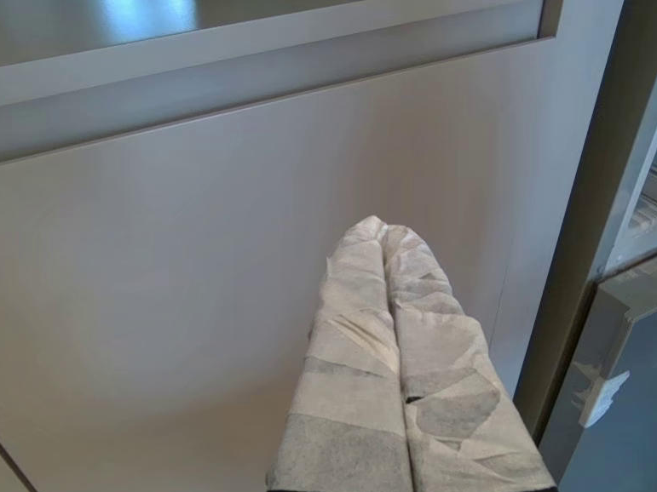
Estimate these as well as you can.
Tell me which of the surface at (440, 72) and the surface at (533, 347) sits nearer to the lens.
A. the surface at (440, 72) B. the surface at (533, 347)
A.
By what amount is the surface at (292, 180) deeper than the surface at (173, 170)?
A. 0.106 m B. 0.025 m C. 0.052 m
C.
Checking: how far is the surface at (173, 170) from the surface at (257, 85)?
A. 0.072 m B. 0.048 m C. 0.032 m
A.
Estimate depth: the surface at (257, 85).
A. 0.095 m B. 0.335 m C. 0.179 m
B.
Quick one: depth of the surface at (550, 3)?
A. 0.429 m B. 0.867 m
A.
